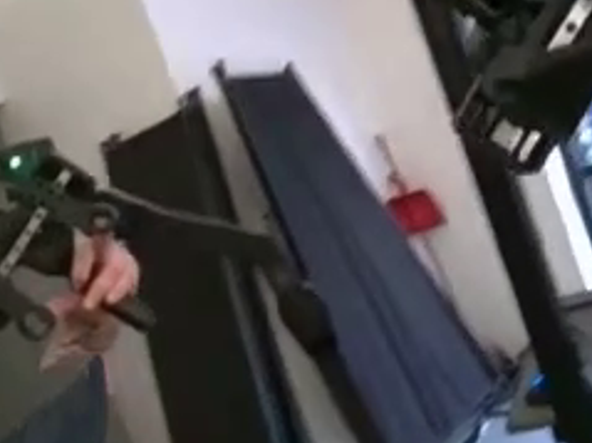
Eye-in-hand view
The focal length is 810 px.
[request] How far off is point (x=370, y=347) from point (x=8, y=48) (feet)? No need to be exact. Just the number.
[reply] 7
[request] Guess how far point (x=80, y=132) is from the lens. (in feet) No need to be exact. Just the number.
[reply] 12
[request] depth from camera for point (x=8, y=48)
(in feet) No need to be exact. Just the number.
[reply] 13
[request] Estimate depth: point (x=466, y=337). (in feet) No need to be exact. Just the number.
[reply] 12
